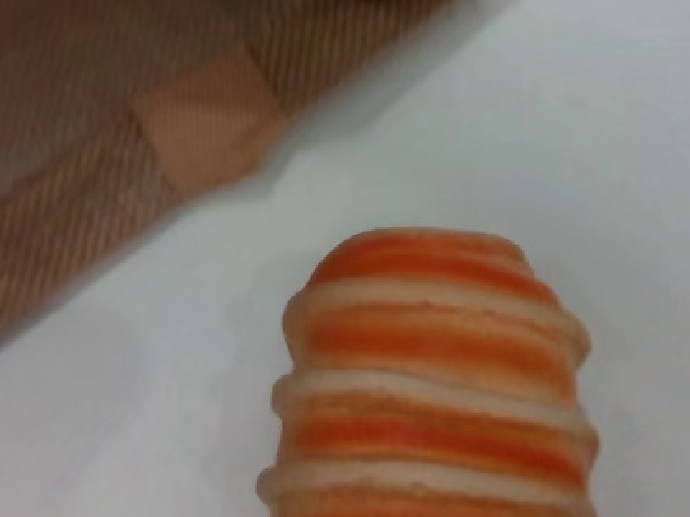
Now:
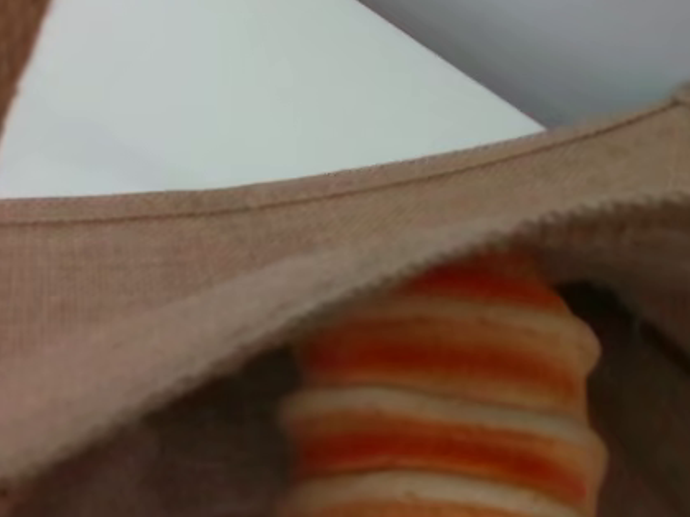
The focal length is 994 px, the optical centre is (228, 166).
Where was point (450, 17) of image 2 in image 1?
out of view
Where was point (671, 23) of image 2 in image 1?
out of view
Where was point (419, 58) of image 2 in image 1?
out of view
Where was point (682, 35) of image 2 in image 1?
out of view
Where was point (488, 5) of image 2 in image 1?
out of view
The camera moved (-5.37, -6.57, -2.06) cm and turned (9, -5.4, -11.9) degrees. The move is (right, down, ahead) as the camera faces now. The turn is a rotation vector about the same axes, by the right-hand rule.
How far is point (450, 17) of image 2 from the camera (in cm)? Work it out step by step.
Match in image 1: out of view, so can't triangulate
Depth ≈ 47.8 cm
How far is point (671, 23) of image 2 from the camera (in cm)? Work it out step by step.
Match in image 1: out of view, so can't triangulate
Depth ≈ 38.4 cm
